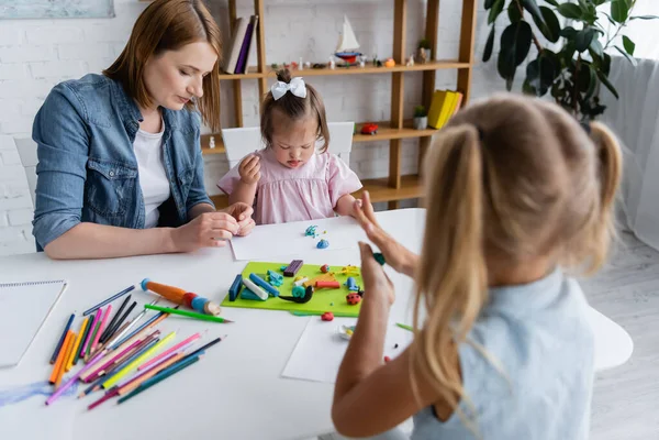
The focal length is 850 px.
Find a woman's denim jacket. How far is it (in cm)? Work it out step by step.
Position in the image: (107, 161)
Edges: (38, 154), (201, 167)
Size in pixels = sqrt((201 - 38)**2 + (167 - 154)**2) = 164 px
True size ~ 35.9 cm
Depth = focal length * true size / size in pixels = 850 * 35.9 / 164 = 186.1 cm
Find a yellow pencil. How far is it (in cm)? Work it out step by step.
Position in the image: (136, 362)
Edges: (103, 387), (175, 331)
Size in pixels = sqrt((175 - 103)**2 + (387 - 331)**2) = 91 px
True size ~ 14.7 cm
Depth = focal length * true size / size in pixels = 850 * 14.7 / 91 = 137.3 cm
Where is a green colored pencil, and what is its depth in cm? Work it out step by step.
Position in the image: (187, 314)
Edges: (144, 306), (232, 321)
Size in pixels = sqrt((232 - 144)**2 + (321 - 306)**2) = 89 px
True size ~ 16.2 cm
Depth = focal length * true size / size in pixels = 850 * 16.2 / 89 = 154.7 cm
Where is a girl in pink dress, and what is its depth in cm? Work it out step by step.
Position in the image: (292, 162)
Edges: (286, 69), (293, 220)
Size in pixels = sqrt((293 - 286)**2 + (220 - 69)**2) = 151 px
True size ~ 39.8 cm
Depth = focal length * true size / size in pixels = 850 * 39.8 / 151 = 224.0 cm
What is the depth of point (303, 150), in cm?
216.2
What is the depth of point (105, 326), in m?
1.507
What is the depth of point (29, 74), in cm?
310.4
